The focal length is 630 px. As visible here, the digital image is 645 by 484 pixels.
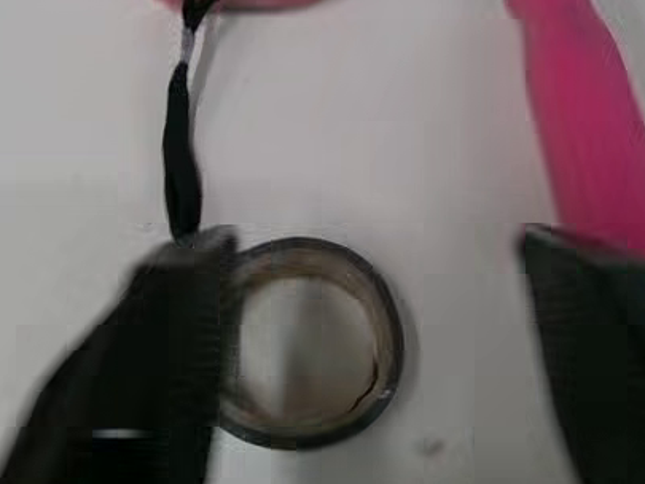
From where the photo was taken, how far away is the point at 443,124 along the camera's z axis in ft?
0.470

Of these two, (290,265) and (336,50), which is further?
(336,50)

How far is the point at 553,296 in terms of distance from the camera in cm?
10.1

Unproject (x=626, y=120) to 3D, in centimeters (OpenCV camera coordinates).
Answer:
(6.3, -2.5, 12.6)

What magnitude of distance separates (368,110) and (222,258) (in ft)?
0.191

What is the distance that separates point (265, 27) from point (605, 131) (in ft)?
0.278

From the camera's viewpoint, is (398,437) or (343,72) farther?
(343,72)

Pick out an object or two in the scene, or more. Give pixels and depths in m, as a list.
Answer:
- tape roll [308,365]: 0.125 m

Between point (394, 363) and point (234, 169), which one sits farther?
point (234, 169)

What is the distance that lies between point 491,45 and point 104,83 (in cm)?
9.6

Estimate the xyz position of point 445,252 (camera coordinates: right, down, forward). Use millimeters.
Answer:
(26, 2, 131)

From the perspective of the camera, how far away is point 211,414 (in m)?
0.095

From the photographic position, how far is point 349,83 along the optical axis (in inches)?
5.81

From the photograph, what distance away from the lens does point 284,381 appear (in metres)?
0.124

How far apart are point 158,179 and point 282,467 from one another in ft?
0.219

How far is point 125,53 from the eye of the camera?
0.494 feet

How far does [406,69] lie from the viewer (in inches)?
5.88

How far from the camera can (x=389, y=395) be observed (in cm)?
11.3
